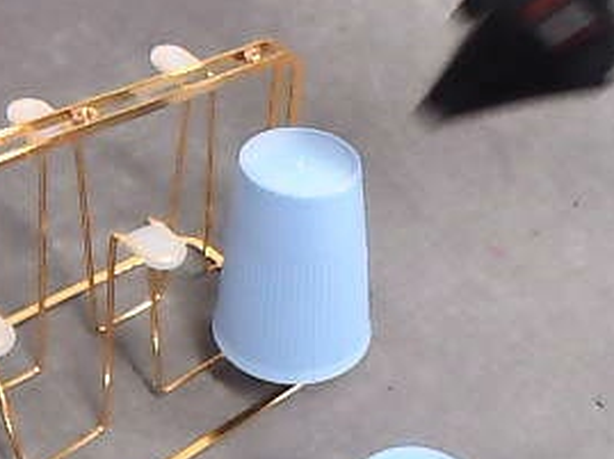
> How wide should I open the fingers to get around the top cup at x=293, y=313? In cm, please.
6.8
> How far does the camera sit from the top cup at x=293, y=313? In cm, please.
51.3
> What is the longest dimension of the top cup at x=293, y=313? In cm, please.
13.2
